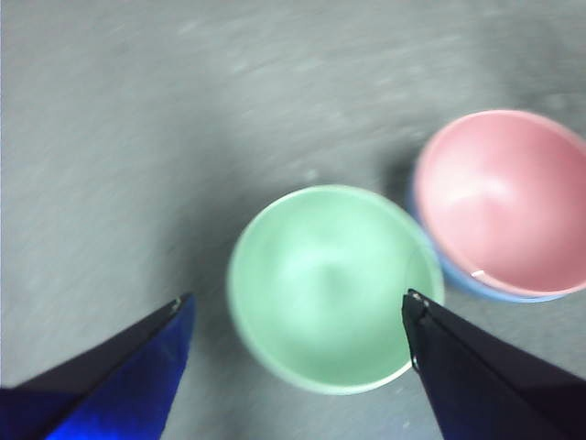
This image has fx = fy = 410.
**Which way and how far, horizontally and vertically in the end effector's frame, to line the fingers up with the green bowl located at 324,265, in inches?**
Aligning the claw with the green bowl located at 324,265 in the gripper's frame takes 1 in to the right and 4 in down.

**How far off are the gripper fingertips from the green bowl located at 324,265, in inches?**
Around 9 in to the green bowl located at 324,265.

